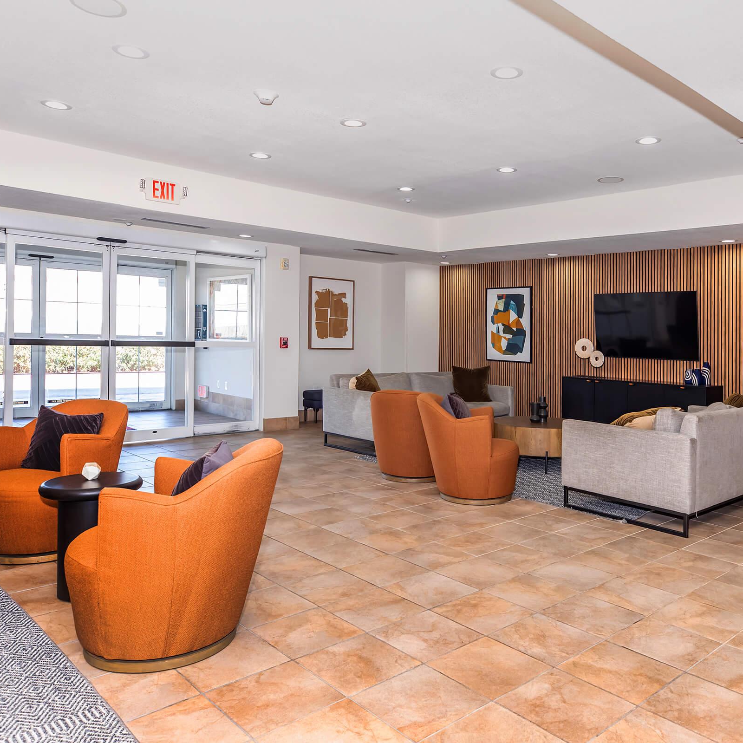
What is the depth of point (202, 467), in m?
3.053
